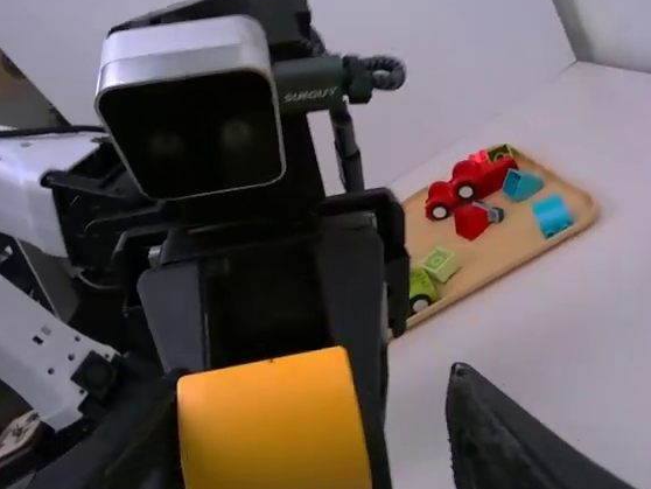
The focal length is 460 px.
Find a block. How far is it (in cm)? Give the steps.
Pixel: (277, 427)
Endpoints: (180, 443), (362, 420)
Span in pixels = sqrt((362 - 180)^2 + (443 - 420)^2) = 183 px
Physical span: about 3.2 cm
Distance from the camera = focal length * physical span / span in pixels = 460 * 3.2 / 183 = 8.0 cm
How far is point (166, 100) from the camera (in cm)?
10.7
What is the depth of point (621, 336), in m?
0.367
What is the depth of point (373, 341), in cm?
11.8
